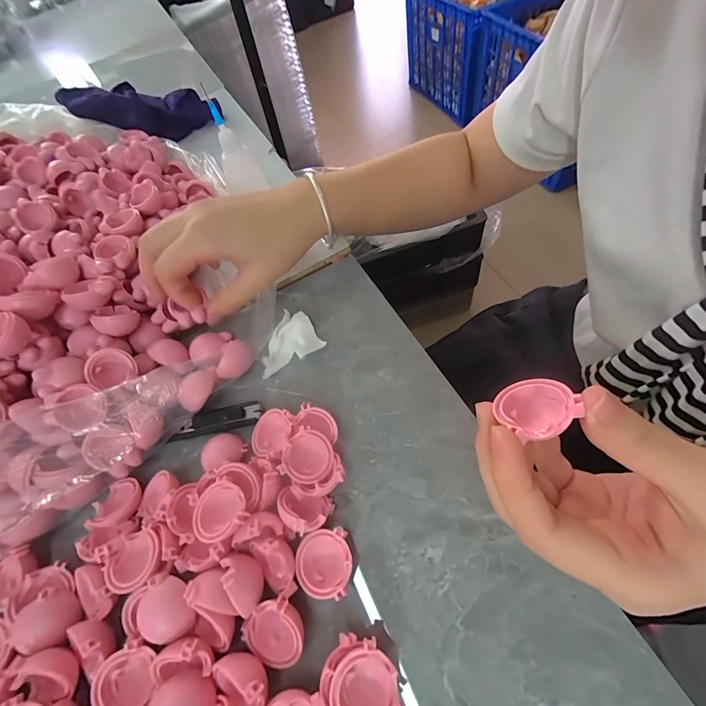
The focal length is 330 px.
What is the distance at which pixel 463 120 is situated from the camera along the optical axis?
1680mm

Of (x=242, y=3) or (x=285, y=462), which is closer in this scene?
(x=285, y=462)

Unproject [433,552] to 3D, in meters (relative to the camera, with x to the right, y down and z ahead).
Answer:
(0.043, 0.106, 0.178)

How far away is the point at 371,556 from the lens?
0.182 meters

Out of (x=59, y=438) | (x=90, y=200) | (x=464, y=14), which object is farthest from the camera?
(x=464, y=14)

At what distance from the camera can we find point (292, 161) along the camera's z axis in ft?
5.192

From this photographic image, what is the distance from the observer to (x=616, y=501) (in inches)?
6.18

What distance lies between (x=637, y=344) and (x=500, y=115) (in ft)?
0.677

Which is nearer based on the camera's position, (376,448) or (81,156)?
(376,448)

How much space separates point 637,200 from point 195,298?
30.1cm

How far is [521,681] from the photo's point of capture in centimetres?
15.0

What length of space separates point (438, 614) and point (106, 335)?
26.6 cm

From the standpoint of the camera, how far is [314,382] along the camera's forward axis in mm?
238

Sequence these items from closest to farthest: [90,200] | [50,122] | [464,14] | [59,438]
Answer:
[59,438] → [90,200] → [50,122] → [464,14]

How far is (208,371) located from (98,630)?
14.6cm

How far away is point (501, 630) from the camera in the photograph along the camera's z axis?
15.9 cm

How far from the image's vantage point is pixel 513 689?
0.149 m

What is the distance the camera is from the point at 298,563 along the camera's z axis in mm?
176

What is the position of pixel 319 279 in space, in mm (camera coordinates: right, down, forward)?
(-28, -63, 286)

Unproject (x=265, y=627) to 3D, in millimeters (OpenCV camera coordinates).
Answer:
(-45, 140, 170)

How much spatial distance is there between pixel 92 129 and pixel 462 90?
68.07 inches

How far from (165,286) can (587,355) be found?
0.367 meters

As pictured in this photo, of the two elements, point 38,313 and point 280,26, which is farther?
point 280,26
